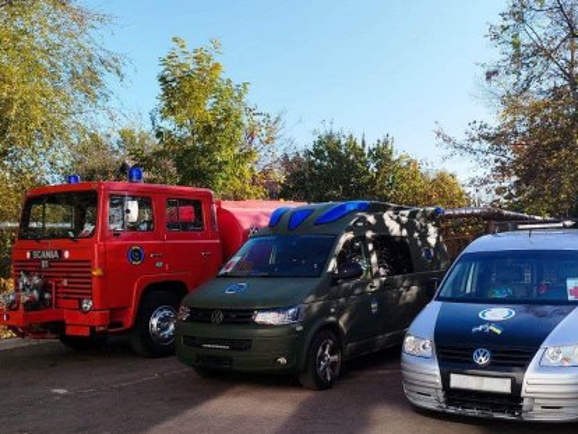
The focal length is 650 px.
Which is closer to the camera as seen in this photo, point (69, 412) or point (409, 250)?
point (69, 412)

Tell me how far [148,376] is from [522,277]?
4.99 metres

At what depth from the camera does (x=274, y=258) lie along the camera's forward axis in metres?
8.54

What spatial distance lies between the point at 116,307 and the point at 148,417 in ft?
9.77

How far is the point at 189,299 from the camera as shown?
8098mm

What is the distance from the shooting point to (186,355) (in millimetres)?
7776

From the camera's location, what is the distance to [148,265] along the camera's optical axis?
32.0 ft

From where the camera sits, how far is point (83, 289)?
9.15m

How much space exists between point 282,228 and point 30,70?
20.1ft

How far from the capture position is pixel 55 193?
9.72 metres

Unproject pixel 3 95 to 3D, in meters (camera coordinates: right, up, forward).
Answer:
(-4.63, 1.96, 10.93)

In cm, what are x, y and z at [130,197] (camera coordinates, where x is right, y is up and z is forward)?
(-232, 28, 970)

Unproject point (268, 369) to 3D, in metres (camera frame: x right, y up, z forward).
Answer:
(-0.23, -1.71, 7.23)

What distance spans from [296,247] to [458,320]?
294 centimetres

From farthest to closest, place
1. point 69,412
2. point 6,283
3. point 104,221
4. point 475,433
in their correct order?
1. point 6,283
2. point 104,221
3. point 69,412
4. point 475,433

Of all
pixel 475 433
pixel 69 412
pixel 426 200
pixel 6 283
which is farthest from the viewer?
pixel 426 200

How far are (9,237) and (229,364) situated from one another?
31.9 ft

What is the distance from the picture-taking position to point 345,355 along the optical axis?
313 inches

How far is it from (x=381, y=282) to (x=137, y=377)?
11.5 feet

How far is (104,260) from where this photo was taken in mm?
9104

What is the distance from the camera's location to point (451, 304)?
6.48 meters

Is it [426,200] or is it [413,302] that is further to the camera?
[426,200]

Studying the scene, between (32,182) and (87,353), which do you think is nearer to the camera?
(87,353)
